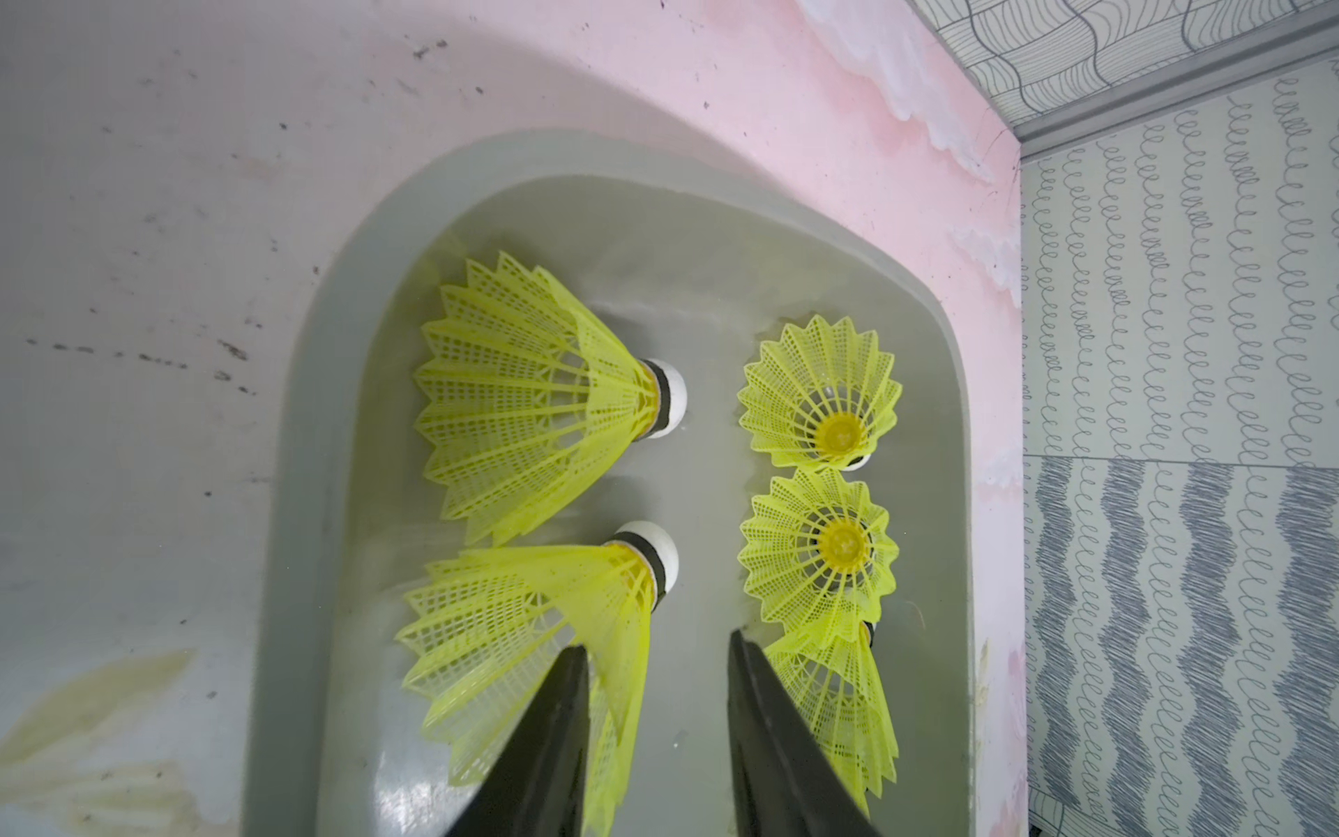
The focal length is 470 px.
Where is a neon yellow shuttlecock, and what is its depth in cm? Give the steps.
Pixel: (820, 393)
Edges: (743, 389), (900, 396)
Apparent size = sqrt((900 - 743)**2 + (396 - 389)**2) = 157 px
Physical size ~ 6.2 cm
Depth = focal length * physical size / apparent size = 470 * 6.2 / 157 = 18.6 cm
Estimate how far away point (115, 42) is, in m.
0.097
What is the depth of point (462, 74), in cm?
14.1
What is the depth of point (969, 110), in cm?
40.0
